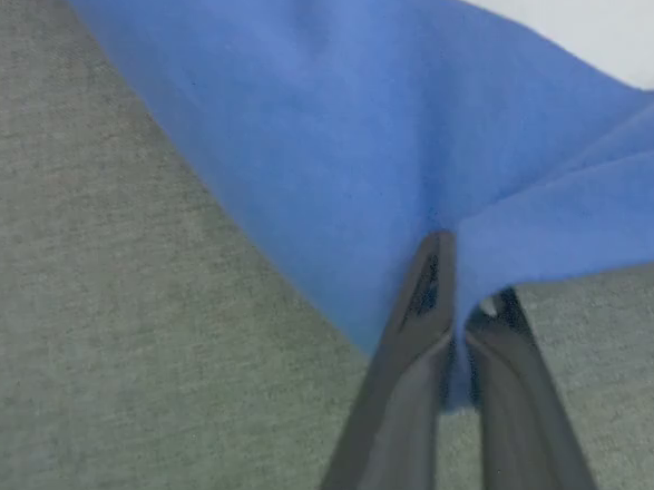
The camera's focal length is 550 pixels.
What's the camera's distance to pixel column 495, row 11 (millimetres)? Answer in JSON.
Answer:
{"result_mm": 156}
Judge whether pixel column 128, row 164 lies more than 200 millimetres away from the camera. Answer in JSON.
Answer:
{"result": false}
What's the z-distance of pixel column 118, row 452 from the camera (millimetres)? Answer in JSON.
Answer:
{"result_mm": 141}
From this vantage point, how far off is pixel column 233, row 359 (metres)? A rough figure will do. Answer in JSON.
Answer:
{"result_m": 0.14}
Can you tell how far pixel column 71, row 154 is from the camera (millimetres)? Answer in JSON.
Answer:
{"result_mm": 158}
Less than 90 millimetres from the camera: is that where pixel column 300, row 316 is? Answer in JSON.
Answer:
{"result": false}
